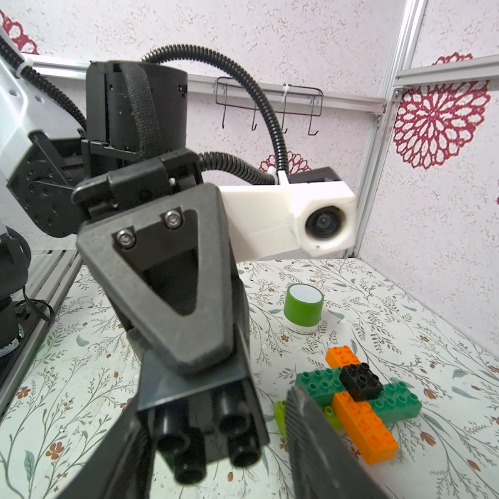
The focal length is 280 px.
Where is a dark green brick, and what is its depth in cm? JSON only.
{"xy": [321, 381], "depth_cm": 34.0}
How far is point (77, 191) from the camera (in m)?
0.129
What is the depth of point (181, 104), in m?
0.175
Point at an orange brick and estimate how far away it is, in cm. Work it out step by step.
Location: (374, 440)
Opposite edges: (349, 436), (378, 417)
Apparent size = √((378 - 349)² + (436 - 417)²) = 35 px
Real size ≈ 3.6 cm
Distance from the camera = focal length · real size / apparent size = 280 · 3.6 / 35 = 28.8 cm
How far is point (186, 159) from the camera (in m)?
0.141
